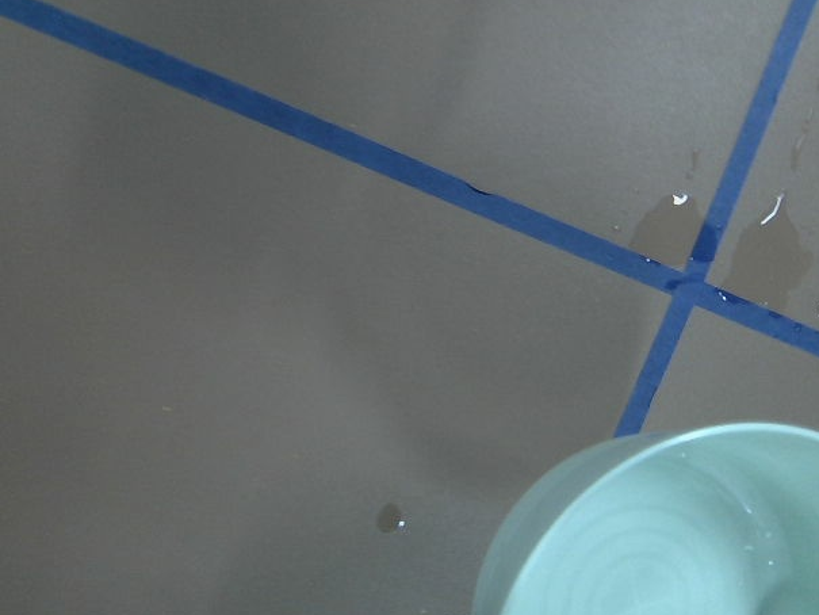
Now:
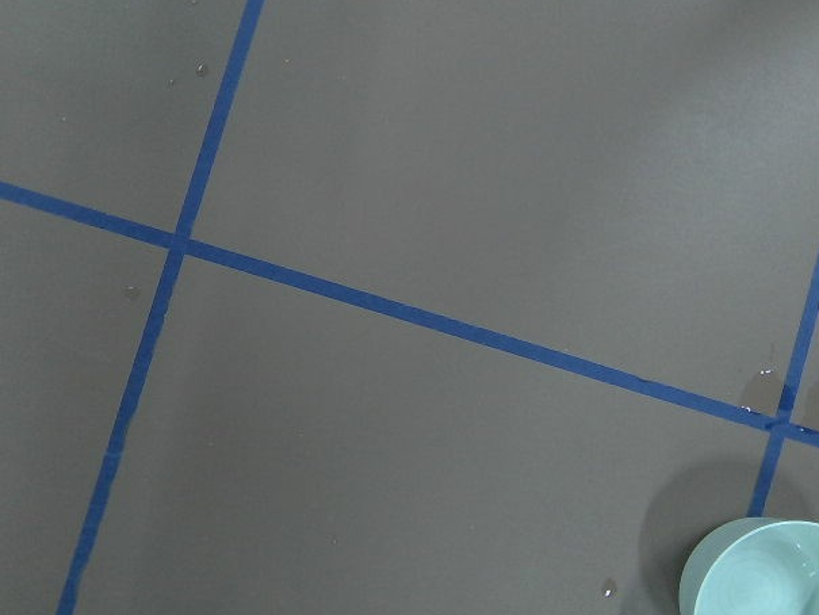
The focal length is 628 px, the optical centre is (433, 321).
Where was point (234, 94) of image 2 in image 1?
out of view
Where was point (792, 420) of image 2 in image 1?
[709, 279]
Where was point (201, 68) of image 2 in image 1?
out of view
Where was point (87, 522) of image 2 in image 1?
out of view
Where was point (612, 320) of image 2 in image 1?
[437, 83]
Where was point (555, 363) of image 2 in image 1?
[335, 147]
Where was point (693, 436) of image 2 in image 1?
[552, 291]
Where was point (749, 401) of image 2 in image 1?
[645, 243]
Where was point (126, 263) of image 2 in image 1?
out of view
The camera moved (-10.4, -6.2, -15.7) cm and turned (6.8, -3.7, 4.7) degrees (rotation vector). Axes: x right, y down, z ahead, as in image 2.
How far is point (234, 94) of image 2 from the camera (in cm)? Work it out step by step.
In image 1: out of view, so can't triangulate
Estimated depth ≈ 39.5 cm
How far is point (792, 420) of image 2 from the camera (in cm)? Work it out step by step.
In image 1: (709, 279)
Lens distortion: small
Without the rotation = (709, 279) rotated by (-6.8, 3.7, -4.7) degrees = (756, 329)
Parallax in y = 329 - 420 = -91 px
Pixels from centre = 329 - 321 = 8 px
Depth = (focal length * move down - pixels from centre * move ahead) / parallax = (628 * (-6.2) - 8 * (-15.7)) / (-91) = (-3893.6 - (-125.6)) / (-91) = -3768 / (-91) = 41.4 cm
